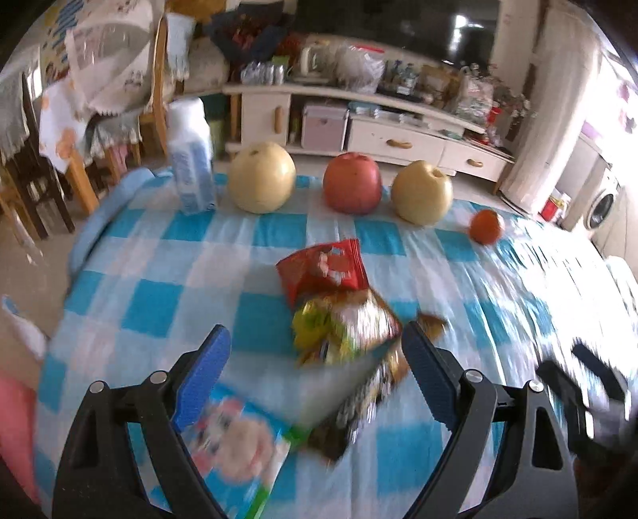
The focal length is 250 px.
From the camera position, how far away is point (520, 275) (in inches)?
10.15

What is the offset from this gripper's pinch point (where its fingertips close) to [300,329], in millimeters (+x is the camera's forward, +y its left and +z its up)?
(41, 11, -15)

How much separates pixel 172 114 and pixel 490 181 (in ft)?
6.134

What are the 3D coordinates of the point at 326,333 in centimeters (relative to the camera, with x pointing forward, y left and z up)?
(16.2, -0.7, -4.9)

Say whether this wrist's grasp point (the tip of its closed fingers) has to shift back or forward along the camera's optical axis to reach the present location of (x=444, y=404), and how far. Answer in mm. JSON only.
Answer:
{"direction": "back", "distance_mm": 67}

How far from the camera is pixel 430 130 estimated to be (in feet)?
3.606

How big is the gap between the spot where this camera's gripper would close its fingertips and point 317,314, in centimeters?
4.4

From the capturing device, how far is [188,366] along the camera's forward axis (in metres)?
0.076

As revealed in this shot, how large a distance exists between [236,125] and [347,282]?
1.237 meters

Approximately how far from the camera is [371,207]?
0.285 meters

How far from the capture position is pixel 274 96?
96.3 cm

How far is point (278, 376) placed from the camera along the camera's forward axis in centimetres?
16.3

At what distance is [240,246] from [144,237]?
126 mm

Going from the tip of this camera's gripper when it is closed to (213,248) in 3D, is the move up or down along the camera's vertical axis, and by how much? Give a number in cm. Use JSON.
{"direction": "up", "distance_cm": 4.8}

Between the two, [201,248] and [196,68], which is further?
[196,68]

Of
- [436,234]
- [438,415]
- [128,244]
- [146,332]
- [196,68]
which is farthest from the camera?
[196,68]

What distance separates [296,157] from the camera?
1224mm

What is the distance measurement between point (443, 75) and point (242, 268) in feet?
5.135

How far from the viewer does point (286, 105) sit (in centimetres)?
100.5

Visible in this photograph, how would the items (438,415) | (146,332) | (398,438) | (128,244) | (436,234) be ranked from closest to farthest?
(438,415)
(398,438)
(146,332)
(128,244)
(436,234)

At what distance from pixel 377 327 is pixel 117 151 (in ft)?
5.440

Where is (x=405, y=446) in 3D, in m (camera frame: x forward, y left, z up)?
(0.131, -0.065, -0.135)

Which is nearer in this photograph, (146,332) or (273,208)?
(146,332)

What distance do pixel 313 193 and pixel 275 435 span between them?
0.912 ft

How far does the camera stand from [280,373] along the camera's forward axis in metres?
0.165

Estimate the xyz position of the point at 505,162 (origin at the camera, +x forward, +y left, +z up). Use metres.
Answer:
(1.168, -1.273, 0.655)
